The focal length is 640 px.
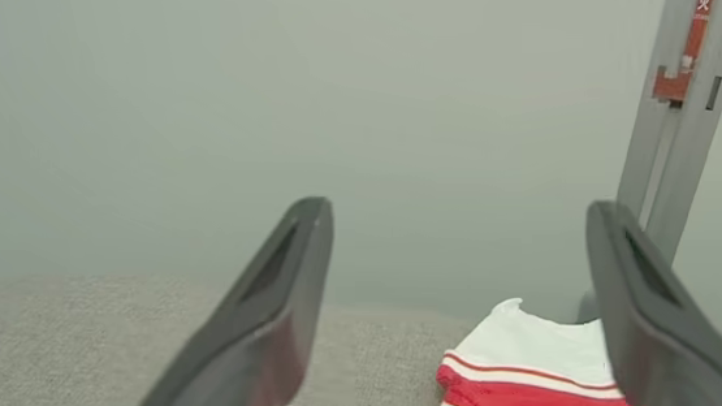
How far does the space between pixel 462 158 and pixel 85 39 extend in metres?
0.41

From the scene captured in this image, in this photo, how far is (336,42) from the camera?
64.9 cm

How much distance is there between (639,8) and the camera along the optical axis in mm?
587

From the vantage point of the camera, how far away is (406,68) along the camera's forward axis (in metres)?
0.65

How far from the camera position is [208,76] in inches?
26.99

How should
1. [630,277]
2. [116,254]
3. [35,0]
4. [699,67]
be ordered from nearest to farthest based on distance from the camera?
1. [630,277]
2. [699,67]
3. [35,0]
4. [116,254]

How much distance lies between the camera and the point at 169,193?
74.9 cm

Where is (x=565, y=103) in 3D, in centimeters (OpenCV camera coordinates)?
(21.0, -10.3, 63.6)

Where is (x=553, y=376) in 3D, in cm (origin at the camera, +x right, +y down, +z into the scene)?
(10.8, 9.8, 35.1)

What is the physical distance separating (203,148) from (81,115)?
136mm

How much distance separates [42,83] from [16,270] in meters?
0.25

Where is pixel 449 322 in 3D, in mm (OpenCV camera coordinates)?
(61, 81, 434)

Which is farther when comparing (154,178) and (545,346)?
(154,178)

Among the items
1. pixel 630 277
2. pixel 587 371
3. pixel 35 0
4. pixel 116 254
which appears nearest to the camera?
pixel 630 277

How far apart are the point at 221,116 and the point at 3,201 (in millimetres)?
293

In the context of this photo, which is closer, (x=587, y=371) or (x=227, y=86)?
(x=587, y=371)

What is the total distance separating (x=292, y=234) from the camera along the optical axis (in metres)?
0.10

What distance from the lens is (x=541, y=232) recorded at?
2.285 ft

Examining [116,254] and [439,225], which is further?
[116,254]

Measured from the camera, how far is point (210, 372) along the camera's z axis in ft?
0.25

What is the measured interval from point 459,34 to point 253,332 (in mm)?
586

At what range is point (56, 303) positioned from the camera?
0.42 meters

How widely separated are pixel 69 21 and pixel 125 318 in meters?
0.41
